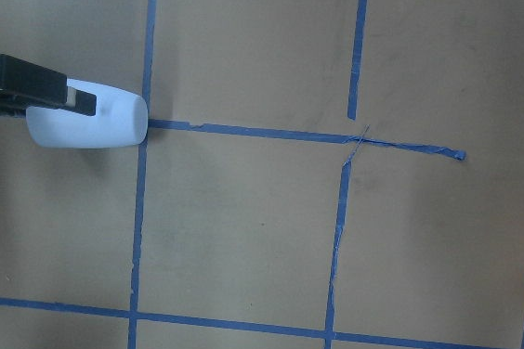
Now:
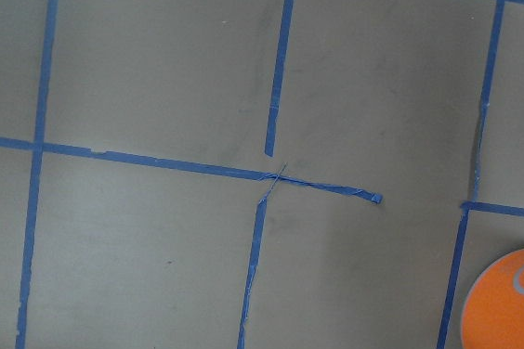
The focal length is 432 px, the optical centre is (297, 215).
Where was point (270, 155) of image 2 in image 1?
[353, 118]
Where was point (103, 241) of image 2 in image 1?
[203, 207]
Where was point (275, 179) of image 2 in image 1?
[358, 141]
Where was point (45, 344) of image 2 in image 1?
[155, 302]
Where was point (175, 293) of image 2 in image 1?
[268, 253]
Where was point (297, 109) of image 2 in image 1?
[378, 72]
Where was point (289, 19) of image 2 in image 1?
out of view
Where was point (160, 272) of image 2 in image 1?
[254, 233]
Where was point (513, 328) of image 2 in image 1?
out of view
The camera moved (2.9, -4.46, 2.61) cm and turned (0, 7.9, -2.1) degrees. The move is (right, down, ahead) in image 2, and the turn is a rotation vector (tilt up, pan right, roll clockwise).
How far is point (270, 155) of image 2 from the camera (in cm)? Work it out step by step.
Match in image 1: (353, 118)
Lens distortion: small
Without the rotation = (353, 118) rotated by (0, -7.9, 2.1) degrees = (297, 120)
Disparity in y = 120 - 155 = -35 px
Pixels from centre = 120 - 215 = -95 px
Depth = (focal length * move down - pixels from centre * move ahead) / disparity = (432 * (-4.46) - (-95) * 2.61) / (-35) = (-1926.72 - (-247.95)) / (-35) = -1678.77 / (-35) = 48.0 cm
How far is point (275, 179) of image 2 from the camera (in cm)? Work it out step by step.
Match in image 1: (358, 141)
Lens distortion: small
Without the rotation = (358, 141) rotated by (0, -7.9, 2.1) degrees = (301, 143)
Disparity in y = 143 - 179 = -36 px
Pixels from centre = 143 - 215 = -72 px
Depth = (focal length * move down - pixels from centre * move ahead) / disparity = (432 * (-4.46) - (-72) * 2.61) / (-36) = (-1926.72 - (-187.92)) / (-36) = -1738.8 / (-36) = 48.3 cm
